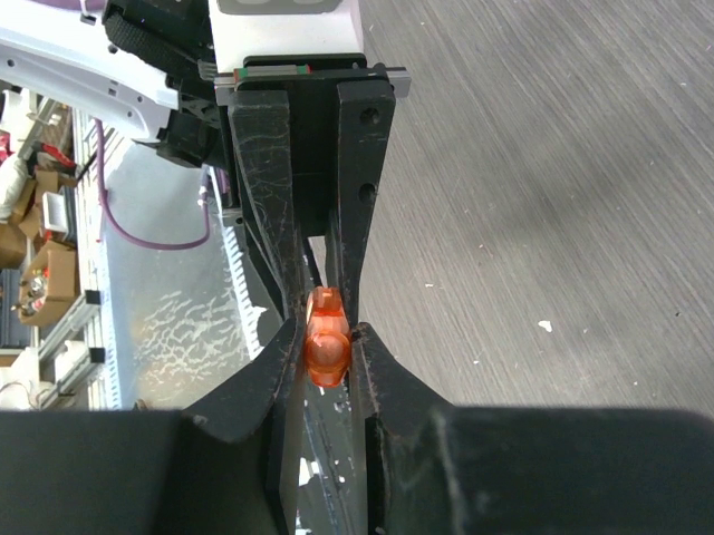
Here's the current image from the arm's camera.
In the real scene, the surface at x=346, y=263 and the surface at x=453, y=348 are separated by 22.4 cm, point to point.
The image puts the surface at x=48, y=271 at a depth of 272.7 cm.
The surface at x=360, y=166 has a depth from the camera of 19.9 cm.
The actual distance between the surface at x=204, y=227 and the surface at x=360, y=166 is close to 52.3 cm.
Of the two, the surface at x=204, y=227 and the surface at x=513, y=174, the farther is the surface at x=204, y=227.
The camera's distance to the surface at x=453, y=348 comes out to 40.6 cm.
